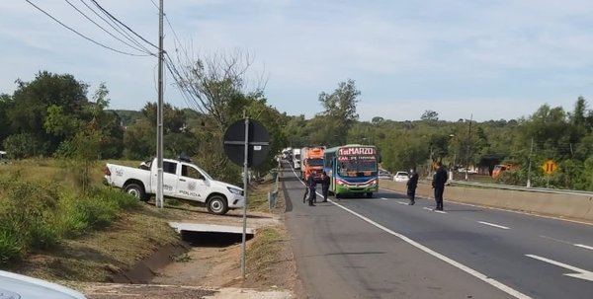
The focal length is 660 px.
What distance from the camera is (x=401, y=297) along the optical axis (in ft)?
29.5

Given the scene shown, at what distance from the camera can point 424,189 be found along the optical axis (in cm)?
4497

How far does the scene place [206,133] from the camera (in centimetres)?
4334

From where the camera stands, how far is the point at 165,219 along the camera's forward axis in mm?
20906

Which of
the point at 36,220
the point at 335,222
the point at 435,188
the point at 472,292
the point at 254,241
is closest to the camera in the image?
the point at 472,292

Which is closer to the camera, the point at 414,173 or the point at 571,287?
the point at 571,287

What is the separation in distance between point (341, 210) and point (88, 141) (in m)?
12.0

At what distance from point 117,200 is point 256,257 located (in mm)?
6709

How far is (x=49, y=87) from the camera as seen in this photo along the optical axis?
255 ft

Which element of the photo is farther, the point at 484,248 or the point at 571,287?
the point at 484,248

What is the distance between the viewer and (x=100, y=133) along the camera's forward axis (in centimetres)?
2117

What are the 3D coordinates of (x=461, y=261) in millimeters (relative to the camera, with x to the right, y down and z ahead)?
(3053, 2090, 12242)

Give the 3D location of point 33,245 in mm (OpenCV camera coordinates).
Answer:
(-4390, 1598, 11000)

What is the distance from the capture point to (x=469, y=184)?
52.6m

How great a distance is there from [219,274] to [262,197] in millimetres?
28955

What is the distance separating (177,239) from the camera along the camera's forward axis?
18.6m

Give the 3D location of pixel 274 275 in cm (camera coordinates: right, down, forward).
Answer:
(-38, 218, 1137)

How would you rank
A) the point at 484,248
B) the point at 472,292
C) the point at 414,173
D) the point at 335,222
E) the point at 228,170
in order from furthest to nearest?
1. the point at 228,170
2. the point at 414,173
3. the point at 335,222
4. the point at 484,248
5. the point at 472,292

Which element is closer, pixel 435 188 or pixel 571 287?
pixel 571 287

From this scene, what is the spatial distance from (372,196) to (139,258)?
89.2ft

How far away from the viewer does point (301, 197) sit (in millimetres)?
41469

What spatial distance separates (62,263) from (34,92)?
236ft

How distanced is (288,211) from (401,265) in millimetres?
16967
